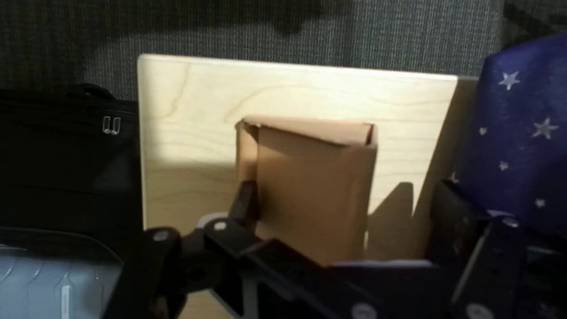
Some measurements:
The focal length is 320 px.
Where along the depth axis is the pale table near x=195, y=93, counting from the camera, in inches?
6.2 in
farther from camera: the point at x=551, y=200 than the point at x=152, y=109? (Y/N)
N
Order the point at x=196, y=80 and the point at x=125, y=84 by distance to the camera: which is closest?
the point at x=196, y=80
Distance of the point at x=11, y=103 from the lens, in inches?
26.2 in
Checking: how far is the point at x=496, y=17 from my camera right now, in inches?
35.9 in
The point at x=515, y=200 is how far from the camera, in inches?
4.8 in
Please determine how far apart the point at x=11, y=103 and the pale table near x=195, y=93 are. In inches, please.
28.8 in
